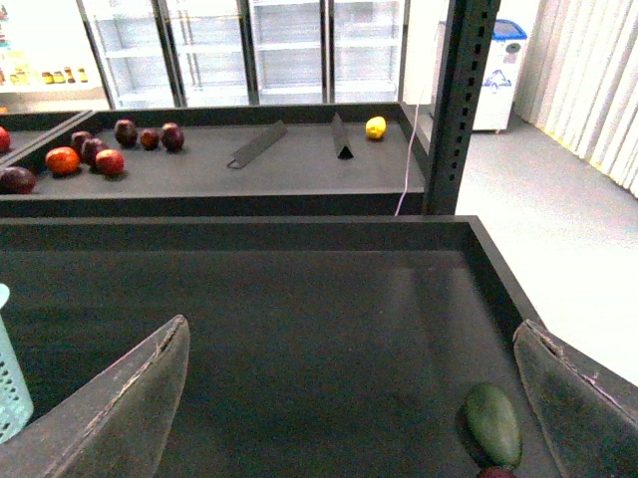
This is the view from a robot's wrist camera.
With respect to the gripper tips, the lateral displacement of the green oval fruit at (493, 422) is 19.2 centimetres right.
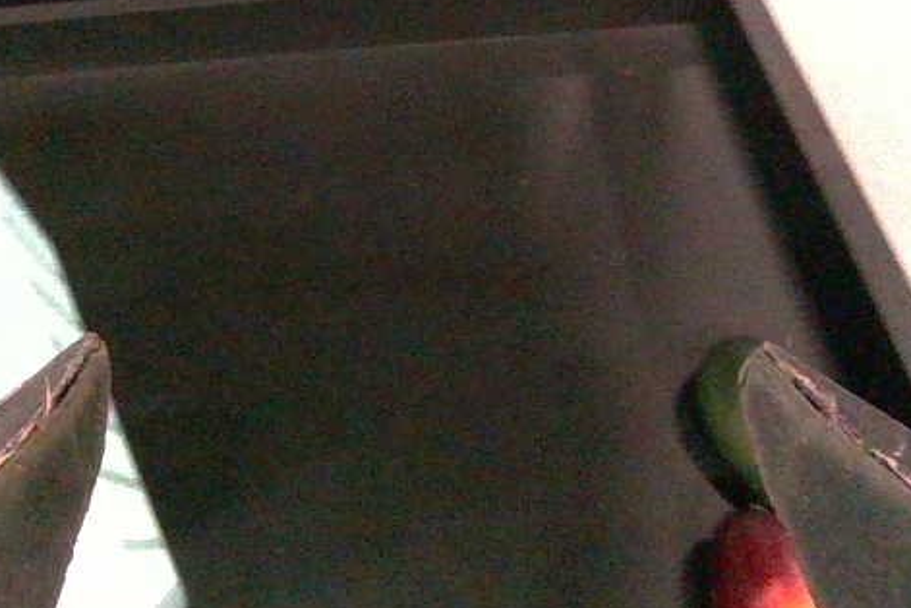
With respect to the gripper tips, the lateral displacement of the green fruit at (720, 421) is 21.0 centimetres right.
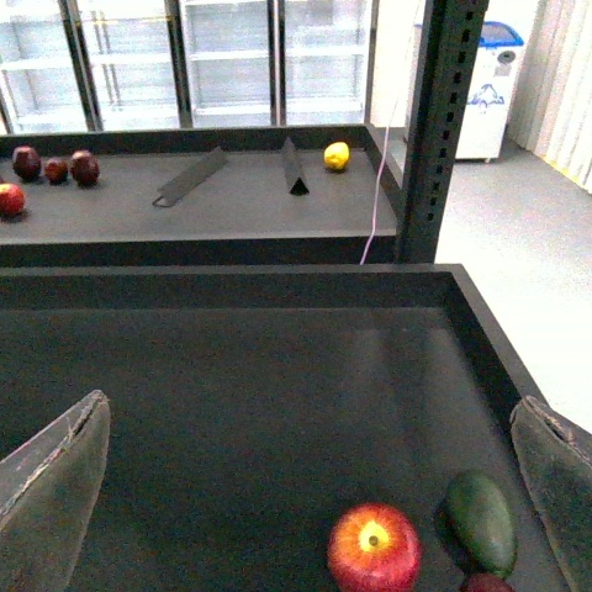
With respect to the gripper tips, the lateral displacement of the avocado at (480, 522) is 18.7 centimetres right.
